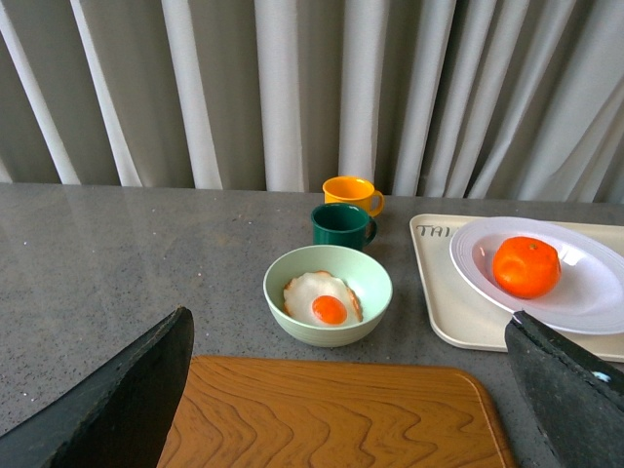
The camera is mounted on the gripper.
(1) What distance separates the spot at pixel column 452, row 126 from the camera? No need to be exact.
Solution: Close to 59 centimeters.
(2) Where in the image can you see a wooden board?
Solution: column 332, row 414
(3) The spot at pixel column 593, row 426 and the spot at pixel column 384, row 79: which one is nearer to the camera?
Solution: The closer one is the spot at pixel column 593, row 426.
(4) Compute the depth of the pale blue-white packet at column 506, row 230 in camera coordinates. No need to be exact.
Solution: I can't tell, because I don't see any pale blue-white packet.
